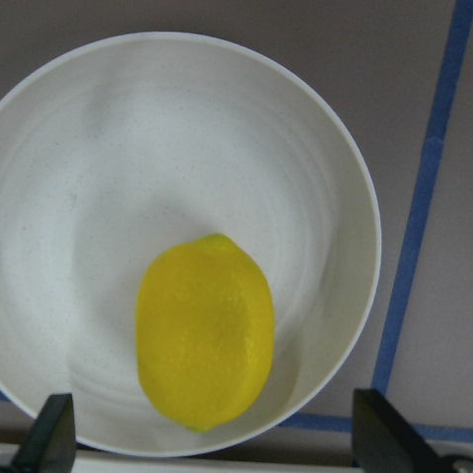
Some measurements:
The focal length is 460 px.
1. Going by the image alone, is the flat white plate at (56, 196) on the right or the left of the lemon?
Left.
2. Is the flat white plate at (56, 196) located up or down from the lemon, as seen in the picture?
Up.
